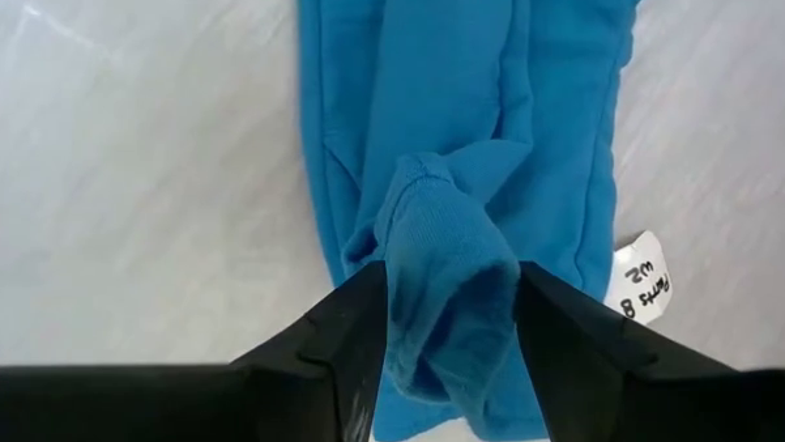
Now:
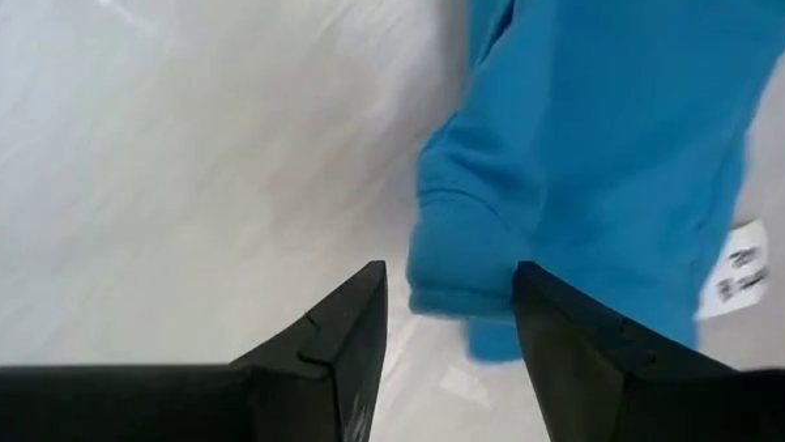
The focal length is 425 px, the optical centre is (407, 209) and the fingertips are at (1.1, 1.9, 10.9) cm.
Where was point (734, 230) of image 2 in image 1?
[625, 247]
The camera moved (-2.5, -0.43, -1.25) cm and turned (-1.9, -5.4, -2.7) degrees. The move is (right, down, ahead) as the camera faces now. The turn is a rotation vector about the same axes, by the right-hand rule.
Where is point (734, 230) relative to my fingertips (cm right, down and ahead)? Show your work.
Match in image 1: (625, 247)
Lens distortion: too large to triangulate
Depth ≈ 18.9 cm
Right of the camera ≈ 14.7 cm
Down from the camera ≈ 0.9 cm
Offset = (right, down, depth) − fingertips = (14.7, 0.9, 18.9) − (1.1, 1.9, 10.9) = (13.6, -1.0, 8.0) cm
Between the fingers? no
